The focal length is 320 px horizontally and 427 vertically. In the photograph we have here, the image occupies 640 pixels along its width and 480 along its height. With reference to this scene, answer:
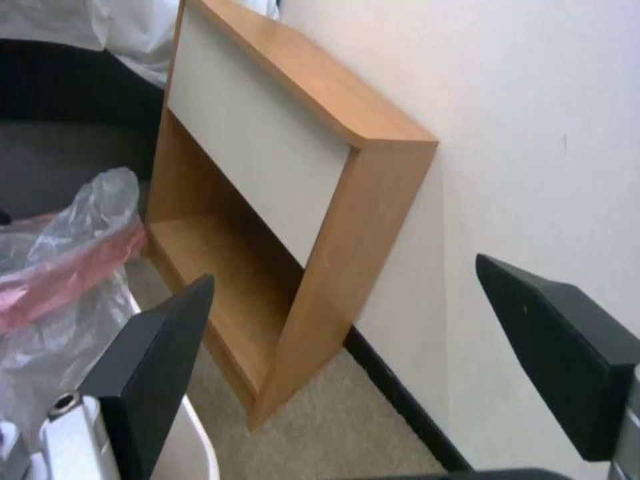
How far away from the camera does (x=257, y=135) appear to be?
47.6 centimetres

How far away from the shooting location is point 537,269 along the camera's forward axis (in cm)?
56.9

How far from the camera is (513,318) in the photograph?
0.102 meters

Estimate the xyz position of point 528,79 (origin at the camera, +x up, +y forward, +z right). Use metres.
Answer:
(0.207, 0.548, 0.354)

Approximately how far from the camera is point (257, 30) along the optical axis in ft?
1.791

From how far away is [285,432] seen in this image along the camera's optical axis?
2.075 ft

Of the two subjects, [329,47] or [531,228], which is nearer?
[531,228]

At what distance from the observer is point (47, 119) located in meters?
0.570

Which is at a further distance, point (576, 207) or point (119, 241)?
point (576, 207)

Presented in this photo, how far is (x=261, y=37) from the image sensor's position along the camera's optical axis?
515 mm

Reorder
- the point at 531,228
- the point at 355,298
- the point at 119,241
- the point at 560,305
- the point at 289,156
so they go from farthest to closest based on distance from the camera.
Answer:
the point at 355,298 → the point at 531,228 → the point at 289,156 → the point at 119,241 → the point at 560,305

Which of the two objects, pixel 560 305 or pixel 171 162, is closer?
pixel 560 305

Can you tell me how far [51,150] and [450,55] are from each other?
2.547 feet

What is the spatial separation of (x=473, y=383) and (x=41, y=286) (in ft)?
2.313

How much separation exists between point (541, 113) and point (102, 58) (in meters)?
0.763

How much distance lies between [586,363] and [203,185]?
0.781 metres

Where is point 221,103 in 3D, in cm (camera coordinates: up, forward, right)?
(16.5, 51.8, -15.8)

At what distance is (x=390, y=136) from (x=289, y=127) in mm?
147

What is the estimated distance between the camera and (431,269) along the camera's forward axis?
0.693 metres

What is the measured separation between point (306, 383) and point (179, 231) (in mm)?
384

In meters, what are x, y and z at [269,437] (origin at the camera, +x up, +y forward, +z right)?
(-0.278, 0.614, -0.096)

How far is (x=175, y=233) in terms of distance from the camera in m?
0.727

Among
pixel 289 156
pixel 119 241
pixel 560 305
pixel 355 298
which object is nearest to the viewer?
pixel 560 305
